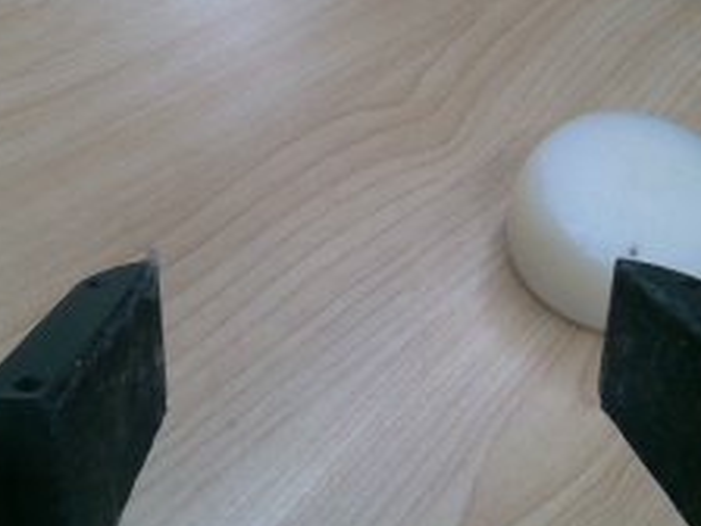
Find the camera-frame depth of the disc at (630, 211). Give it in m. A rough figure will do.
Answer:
0.19 meters
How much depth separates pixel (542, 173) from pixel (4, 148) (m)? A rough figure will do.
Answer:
0.04 meters
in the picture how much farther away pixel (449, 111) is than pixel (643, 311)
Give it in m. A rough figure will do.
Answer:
0.16 meters
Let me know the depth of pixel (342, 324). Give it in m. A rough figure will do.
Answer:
0.21 meters
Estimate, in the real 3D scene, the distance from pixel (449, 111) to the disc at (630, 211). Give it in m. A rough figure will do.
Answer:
0.09 meters
